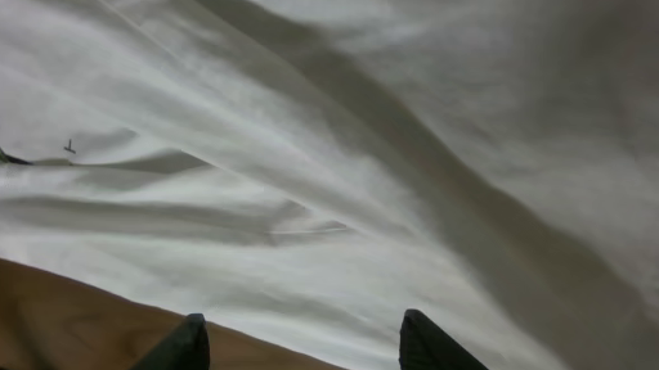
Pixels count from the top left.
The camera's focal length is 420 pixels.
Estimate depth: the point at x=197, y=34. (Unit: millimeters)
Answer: 172
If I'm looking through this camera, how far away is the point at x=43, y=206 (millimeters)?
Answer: 300
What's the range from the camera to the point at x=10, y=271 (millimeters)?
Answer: 399
